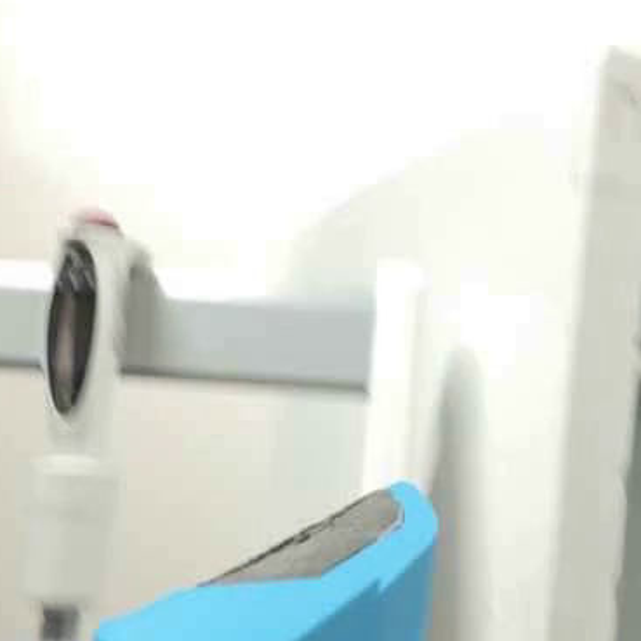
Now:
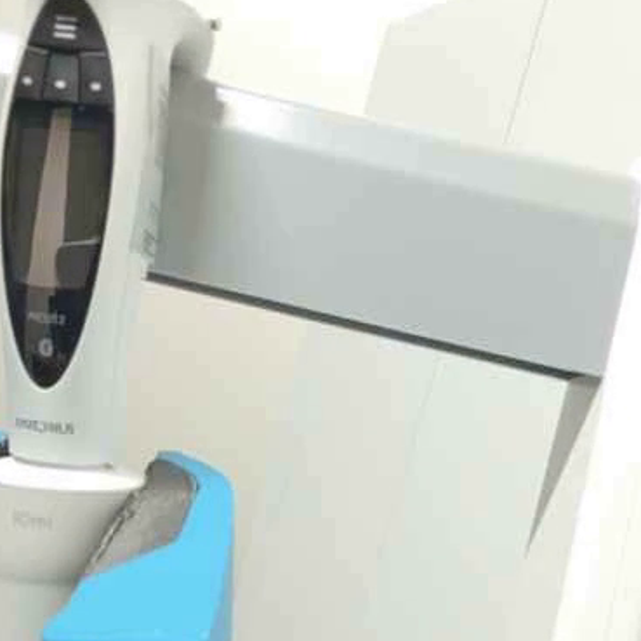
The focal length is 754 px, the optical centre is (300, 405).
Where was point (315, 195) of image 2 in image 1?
[210, 321]
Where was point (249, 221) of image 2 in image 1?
[177, 339]
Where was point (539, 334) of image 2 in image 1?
[336, 372]
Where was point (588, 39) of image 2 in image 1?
[386, 223]
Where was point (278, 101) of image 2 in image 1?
[187, 279]
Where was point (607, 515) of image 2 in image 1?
[382, 456]
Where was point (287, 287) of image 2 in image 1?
[201, 369]
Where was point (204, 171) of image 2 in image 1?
[151, 318]
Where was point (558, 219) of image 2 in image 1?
[337, 313]
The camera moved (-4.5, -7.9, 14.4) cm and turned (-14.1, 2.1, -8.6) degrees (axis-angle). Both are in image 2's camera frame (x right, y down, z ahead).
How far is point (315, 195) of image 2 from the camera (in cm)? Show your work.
Match in image 1: (210, 321)
Lens distortion: small
With the camera's turn undone = (210, 321) rotated by (14.1, -2.1, 8.6) degrees = (204, 108)
Shift in x = 204 − 315 = -111 px
Pixels from centre = 204 − 300 = -96 px
Depth = (focal length × move right − pixels from centre × move ahead) / shift = (754 × (-4.5) − (-96) × 14.4) / (-111) = (-3393 − (-1382.4)) / (-111) = -2010.6 / (-111) = 18.1 cm
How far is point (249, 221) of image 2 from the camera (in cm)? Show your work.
Match in image 1: (177, 339)
Lens distortion: small
With the camera's turn undone = (177, 339) rotated by (14.1, -2.1, 8.6) degrees = (167, 122)
Shift in y = 122 − 221 = -99 px
Pixels from centre = 122 − 405 = -283 px
Depth = (focal length × move down − pixels from centre × move ahead) / shift = (754 × (-7.9) − (-283) × 14.4) / (-99) = (-5956.6 − (-4075.2)) / (-99) = -1881.4 / (-99) = 19.0 cm
